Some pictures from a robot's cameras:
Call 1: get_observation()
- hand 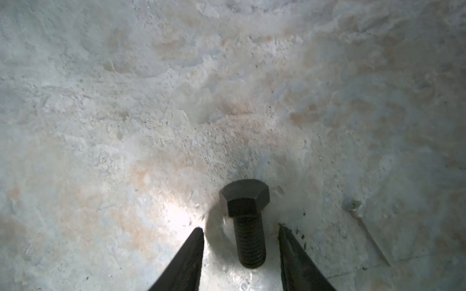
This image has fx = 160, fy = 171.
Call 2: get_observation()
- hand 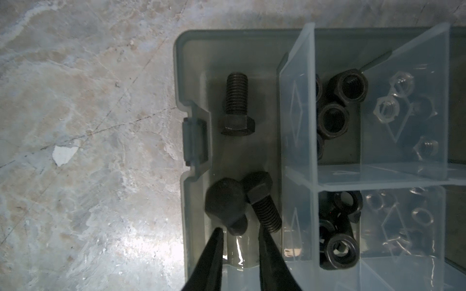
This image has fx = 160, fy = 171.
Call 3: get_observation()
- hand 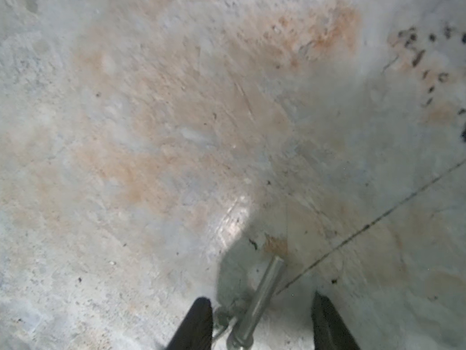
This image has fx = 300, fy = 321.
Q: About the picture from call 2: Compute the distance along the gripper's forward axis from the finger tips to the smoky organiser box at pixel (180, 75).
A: Approximately 32 mm.
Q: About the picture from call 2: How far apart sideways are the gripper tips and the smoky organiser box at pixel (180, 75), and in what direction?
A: Left: 31 mm.
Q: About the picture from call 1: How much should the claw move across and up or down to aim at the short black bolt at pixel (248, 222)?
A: Right: 6 mm, then up: 16 mm.
